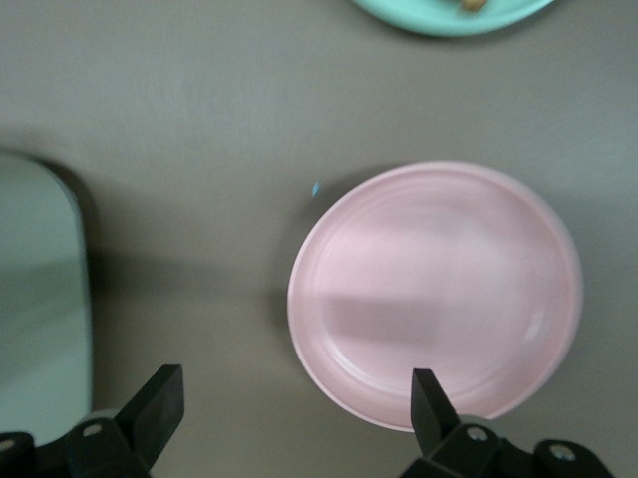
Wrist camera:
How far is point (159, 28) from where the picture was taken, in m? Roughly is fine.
0.26 metres.
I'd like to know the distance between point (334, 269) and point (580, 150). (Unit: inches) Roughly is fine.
8 inches.
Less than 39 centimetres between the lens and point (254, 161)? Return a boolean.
True
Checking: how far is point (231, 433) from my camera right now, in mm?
329 millimetres.
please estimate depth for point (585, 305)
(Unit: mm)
295 millimetres.
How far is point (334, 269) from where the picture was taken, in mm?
292 millimetres.
